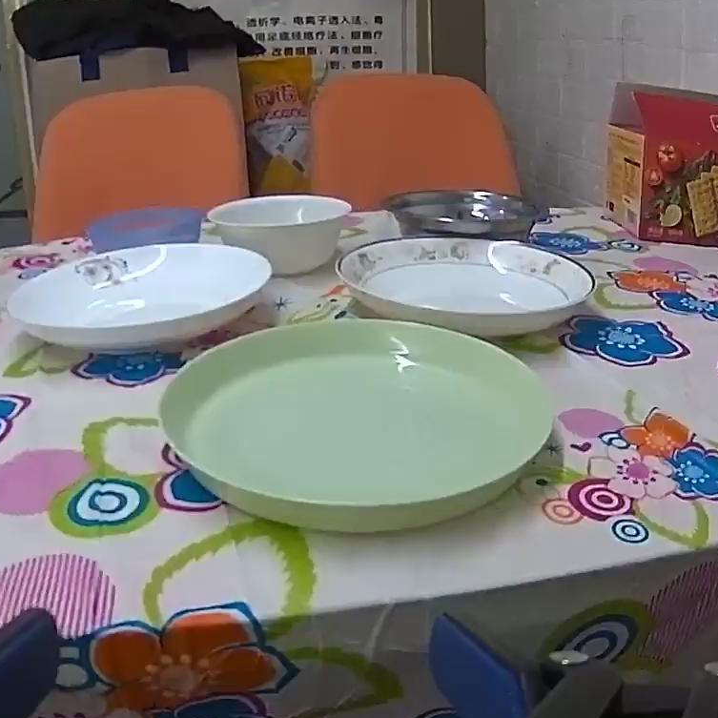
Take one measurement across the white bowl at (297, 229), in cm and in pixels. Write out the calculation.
Real span: about 9.2 cm
Edges: (220, 235), (339, 235)
Span in the image = 339 - 220 = 119 px
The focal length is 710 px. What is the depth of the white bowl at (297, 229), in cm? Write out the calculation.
Depth = focal length * real span / span in the image = 710 * 9.2 / 119 = 54.9 cm
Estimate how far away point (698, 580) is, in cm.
25.1
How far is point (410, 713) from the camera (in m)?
0.278
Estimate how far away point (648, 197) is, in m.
0.612
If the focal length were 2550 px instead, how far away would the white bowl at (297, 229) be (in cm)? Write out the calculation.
Depth = focal length * real span / span in the image = 2550 * 9.2 / 119 = 197.1 cm
